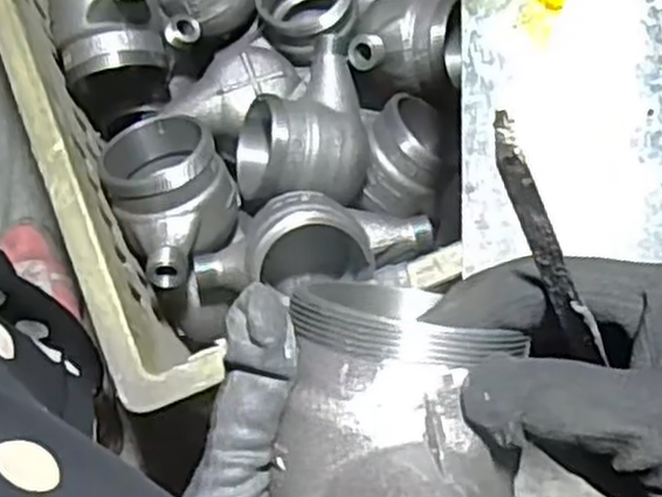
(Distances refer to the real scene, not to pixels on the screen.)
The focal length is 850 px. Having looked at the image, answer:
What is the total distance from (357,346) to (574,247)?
264mm

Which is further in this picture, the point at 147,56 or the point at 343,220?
the point at 147,56

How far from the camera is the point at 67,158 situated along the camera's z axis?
0.515 meters

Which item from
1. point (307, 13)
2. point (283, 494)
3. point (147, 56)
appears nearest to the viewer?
point (283, 494)

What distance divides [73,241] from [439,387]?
0.305 meters

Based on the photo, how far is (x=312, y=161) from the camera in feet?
2.001

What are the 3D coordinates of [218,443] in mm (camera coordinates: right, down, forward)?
(-34, 59, 262)

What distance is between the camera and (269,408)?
0.263 meters

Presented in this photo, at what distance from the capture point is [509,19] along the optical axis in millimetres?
514

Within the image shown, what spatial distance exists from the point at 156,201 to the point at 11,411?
0.755ft

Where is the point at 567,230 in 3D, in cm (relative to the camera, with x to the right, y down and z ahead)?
(13.4, -1.0, 48.3)

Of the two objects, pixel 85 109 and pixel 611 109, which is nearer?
pixel 611 109

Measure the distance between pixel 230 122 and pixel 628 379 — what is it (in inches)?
19.65

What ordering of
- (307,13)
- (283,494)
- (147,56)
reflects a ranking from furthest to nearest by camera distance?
(307,13), (147,56), (283,494)

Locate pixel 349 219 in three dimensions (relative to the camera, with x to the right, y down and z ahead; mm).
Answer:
(13, -20, 590)

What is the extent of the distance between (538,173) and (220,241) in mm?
230

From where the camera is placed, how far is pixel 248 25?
758 millimetres

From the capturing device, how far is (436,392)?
0.818 feet

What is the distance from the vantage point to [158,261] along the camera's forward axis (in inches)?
22.38

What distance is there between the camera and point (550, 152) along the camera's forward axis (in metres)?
0.497

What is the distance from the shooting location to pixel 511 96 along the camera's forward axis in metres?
0.502

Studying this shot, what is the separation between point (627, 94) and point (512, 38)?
0.247 ft

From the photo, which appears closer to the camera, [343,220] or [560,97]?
[560,97]
